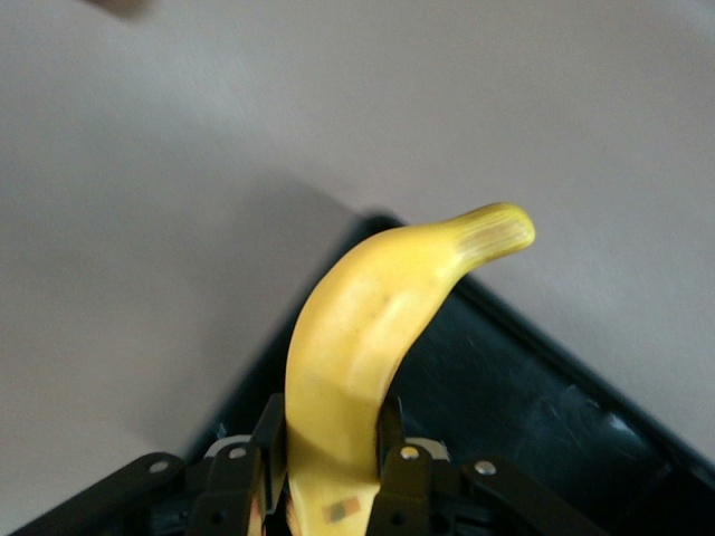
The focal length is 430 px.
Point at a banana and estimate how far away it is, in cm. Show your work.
Position in the image: (369, 324)
Edges: (291, 492), (449, 220)
Apparent size = sqrt((449 - 291)^2 + (492 - 220)^2) = 315 px
Actual size ≈ 10.6 cm
Depth = focal length * actual size / apparent size = 430 * 10.6 / 315 = 14.5 cm
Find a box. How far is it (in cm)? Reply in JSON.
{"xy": [525, 391], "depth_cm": 33.1}
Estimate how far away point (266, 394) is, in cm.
34.2
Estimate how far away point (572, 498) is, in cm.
34.2
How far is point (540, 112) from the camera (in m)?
0.305
